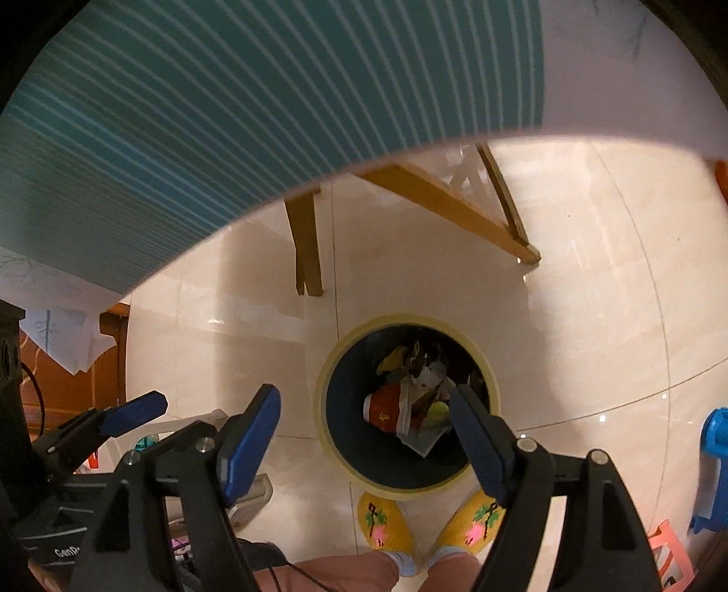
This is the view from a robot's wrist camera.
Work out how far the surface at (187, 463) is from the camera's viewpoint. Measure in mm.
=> 65
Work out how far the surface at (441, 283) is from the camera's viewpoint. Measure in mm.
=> 553
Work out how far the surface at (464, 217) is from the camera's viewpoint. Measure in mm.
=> 332
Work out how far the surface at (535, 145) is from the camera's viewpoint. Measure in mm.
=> 505
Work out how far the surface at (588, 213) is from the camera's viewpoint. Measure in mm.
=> 436
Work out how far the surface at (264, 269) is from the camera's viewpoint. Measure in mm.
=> 768
